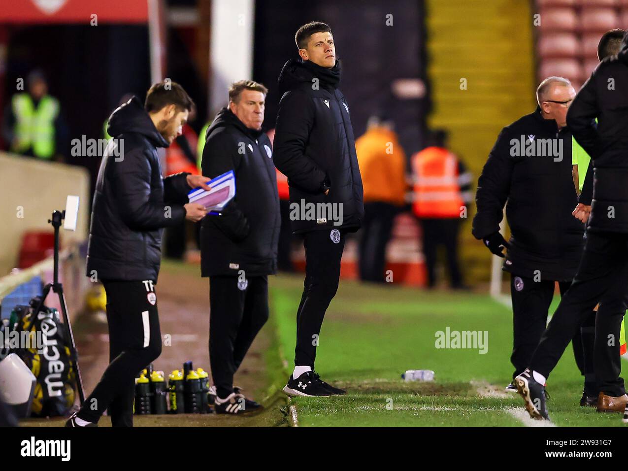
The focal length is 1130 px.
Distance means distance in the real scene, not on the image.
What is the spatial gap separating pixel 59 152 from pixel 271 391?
10.3 meters

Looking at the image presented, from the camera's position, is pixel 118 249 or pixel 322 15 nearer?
pixel 118 249

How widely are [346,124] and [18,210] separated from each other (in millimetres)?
7184

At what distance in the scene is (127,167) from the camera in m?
5.67

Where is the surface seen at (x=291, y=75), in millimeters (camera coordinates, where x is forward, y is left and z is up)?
(6614, 132, 934)

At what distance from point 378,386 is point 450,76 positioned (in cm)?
1026

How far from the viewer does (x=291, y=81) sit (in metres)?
6.63

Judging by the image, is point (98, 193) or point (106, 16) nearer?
point (98, 193)

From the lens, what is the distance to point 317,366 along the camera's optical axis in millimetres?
8289

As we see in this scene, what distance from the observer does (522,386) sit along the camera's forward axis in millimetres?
5783

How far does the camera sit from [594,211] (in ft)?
18.9

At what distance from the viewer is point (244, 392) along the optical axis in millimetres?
7860

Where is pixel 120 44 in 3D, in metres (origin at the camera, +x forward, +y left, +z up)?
(19.44, 3.32, 3.29)

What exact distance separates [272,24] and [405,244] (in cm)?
427

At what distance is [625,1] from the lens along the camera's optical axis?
16.9m

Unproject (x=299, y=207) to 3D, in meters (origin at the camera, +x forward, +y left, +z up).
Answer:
(6.54, 0.08, 0.16)

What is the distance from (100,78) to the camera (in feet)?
63.1

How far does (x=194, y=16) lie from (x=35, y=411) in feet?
66.3

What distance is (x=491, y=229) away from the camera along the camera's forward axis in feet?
23.1

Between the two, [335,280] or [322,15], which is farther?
[322,15]

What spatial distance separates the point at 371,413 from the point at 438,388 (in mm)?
1261
